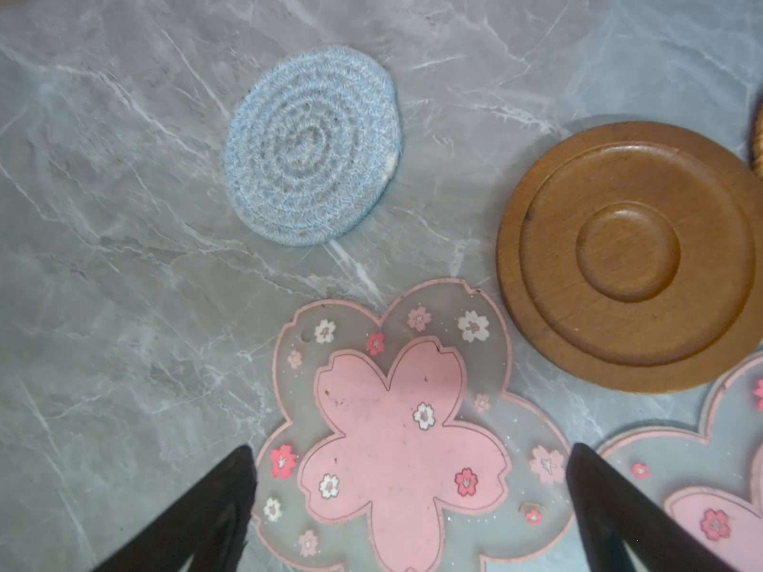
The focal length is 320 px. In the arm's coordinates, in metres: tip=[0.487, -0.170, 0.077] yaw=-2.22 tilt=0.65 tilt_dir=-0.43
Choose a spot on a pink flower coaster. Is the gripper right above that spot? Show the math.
Pink flower coaster: at (405, 444)
Where the gripper would land: (429, 418)
Offset right in the image ≈ -0.012 m
Offset up in the image ≈ -0.010 m
Image right, in the arm's axes = (cos(yaw), sin(yaw)) = (cos(-2.22), sin(-2.22)) = (-0.605, -0.797)
Image up, in the arm's axes = (-sin(yaw), cos(yaw)) = (0.797, -0.605)
Move = offset right · image right + offset up · image up = -0.012 · (-0.605, -0.797) + (-0.010) · (0.797, -0.605) = (-0.001, 0.016) m
New position = tip + move = (0.487, -0.170) + (-0.001, 0.016) = (0.486, -0.154) m
Length of the move = √((-0.001)² + 0.016²) = 0.016 m
Lined up (within 0.02 m)? 0.016 < 0.02, so yes
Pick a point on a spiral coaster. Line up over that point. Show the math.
Spiral coaster: at (313, 144)
Where the gripper would land: (429, 418)
Offset right in the image ≈ -0.062 m
Offset up in the image ≈ 0.135 m
Image right, in the arm's axes = (cos(yaw), sin(yaw)) = (cos(-2.22), sin(-2.22)) = (-0.605, -0.797)
Image up, in the arm's axes = (-sin(yaw), cos(yaw)) = (0.797, -0.605)
Move = offset right · image right + offset up · image up = -0.062 · (-0.605, -0.797) + 0.135 · (0.797, -0.605) = (0.145, -0.032) m
New position = tip + move = (0.487, -0.170) + (0.145, -0.032) = (0.632, -0.202) m
Length of the move = √(0.145² + (-0.032)²) = 0.148 m
Already lined up (within 0.02 m)? 0.148 ≥ 0.02, so no
